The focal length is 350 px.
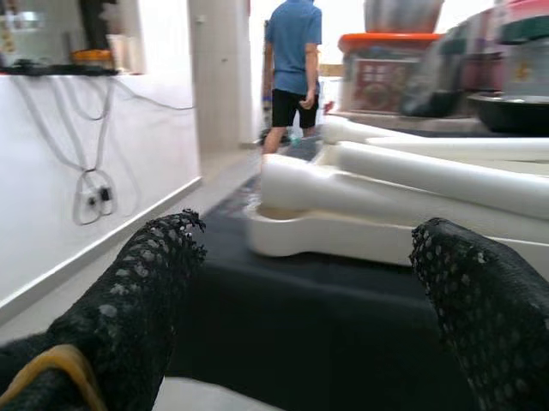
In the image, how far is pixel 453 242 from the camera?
8.2 cm

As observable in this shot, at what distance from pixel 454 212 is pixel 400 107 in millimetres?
1084

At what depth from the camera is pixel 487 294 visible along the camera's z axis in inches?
2.74

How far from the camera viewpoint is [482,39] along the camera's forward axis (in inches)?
45.24

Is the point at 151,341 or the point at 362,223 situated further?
the point at 362,223

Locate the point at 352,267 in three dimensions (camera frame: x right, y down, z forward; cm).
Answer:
(5.4, 4.9, 25.6)

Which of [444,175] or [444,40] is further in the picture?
[444,40]

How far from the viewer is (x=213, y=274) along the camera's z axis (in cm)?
25.7

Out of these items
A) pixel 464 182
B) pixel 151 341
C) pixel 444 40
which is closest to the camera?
pixel 151 341

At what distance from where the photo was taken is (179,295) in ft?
0.27

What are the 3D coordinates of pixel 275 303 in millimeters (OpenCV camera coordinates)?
(-2, 70, 236)

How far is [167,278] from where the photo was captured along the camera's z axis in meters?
0.08

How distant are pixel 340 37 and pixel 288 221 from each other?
3.732ft

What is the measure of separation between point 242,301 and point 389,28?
122.6 centimetres

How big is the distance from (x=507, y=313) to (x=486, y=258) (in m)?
0.01

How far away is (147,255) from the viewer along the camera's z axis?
0.07m

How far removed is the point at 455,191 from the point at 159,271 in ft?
0.65

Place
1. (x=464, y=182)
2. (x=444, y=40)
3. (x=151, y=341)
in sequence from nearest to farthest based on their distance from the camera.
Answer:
(x=151, y=341) < (x=464, y=182) < (x=444, y=40)

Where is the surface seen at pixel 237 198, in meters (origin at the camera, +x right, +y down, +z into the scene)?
(-0.048, -0.003, 0.399)

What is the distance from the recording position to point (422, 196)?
22.7cm

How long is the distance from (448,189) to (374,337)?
0.10 meters

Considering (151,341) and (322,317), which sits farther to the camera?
(322,317)

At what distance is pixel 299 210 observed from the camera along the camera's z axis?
25.0 centimetres
